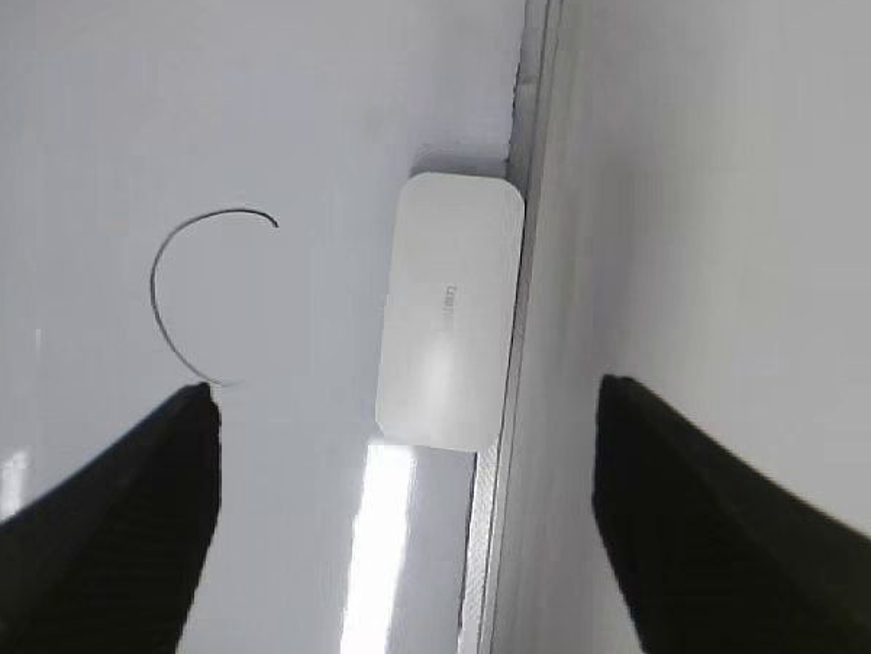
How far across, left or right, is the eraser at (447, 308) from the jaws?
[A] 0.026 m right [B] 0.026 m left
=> [A]
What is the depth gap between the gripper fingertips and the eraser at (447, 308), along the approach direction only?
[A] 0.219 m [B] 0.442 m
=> [A]
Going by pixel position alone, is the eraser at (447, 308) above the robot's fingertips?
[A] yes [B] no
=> [A]
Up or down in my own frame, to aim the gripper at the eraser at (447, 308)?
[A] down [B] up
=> [A]
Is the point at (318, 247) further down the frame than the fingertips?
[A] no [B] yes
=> [A]
